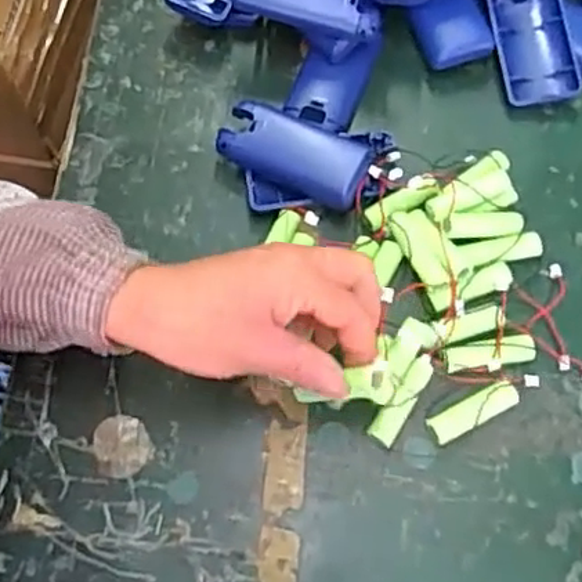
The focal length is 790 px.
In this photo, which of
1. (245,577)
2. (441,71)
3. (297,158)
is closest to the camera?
(245,577)

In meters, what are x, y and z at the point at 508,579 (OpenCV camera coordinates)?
(0.106, 0.140, 0.418)

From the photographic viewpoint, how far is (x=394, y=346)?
406 mm

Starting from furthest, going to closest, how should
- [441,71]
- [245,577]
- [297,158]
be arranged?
[441,71]
[297,158]
[245,577]

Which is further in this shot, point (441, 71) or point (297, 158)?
point (441, 71)

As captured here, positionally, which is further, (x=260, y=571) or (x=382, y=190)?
(x=382, y=190)

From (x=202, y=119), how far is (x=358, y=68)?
0.352 feet

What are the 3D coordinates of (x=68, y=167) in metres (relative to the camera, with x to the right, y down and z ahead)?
(-0.144, -0.080, 0.495)

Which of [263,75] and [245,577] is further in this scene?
[263,75]

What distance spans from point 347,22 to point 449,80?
0.294ft

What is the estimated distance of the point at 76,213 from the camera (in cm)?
39.0

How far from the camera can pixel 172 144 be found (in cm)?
50.0

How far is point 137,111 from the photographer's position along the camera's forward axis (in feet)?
1.68

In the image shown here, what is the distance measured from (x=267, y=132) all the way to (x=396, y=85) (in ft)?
0.35

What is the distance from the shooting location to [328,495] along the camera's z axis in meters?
0.43

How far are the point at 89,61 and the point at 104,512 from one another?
0.964ft

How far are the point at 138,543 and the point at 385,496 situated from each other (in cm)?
13.0

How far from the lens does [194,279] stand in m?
0.37

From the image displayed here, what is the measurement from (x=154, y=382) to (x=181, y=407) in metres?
0.02

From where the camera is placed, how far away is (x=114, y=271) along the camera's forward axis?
1.220 ft

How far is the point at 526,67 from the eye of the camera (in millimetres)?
508

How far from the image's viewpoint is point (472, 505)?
0.43 m

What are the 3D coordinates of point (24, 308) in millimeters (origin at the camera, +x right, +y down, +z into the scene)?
(-128, 8, 375)
